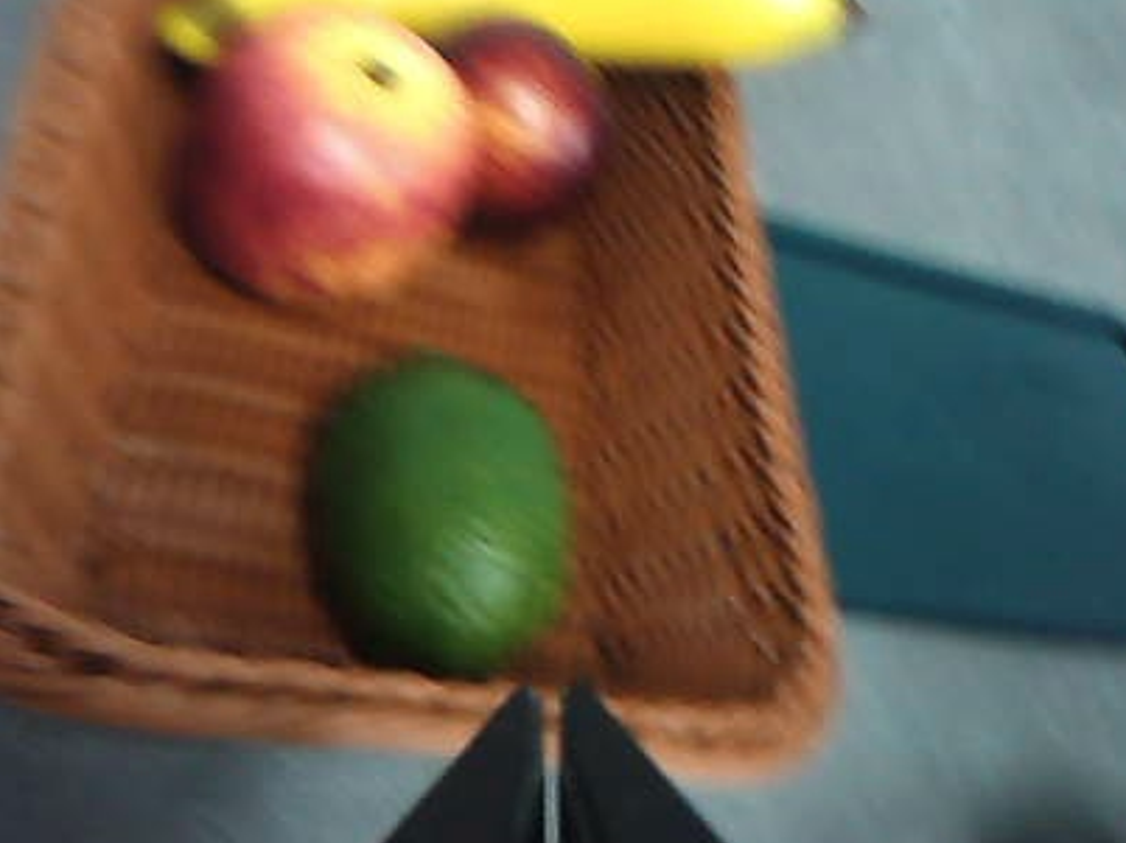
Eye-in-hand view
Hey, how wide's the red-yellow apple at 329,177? 6.8 centimeters
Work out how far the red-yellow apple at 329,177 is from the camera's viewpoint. 29.3 centimeters
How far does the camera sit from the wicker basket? 28.9 centimeters
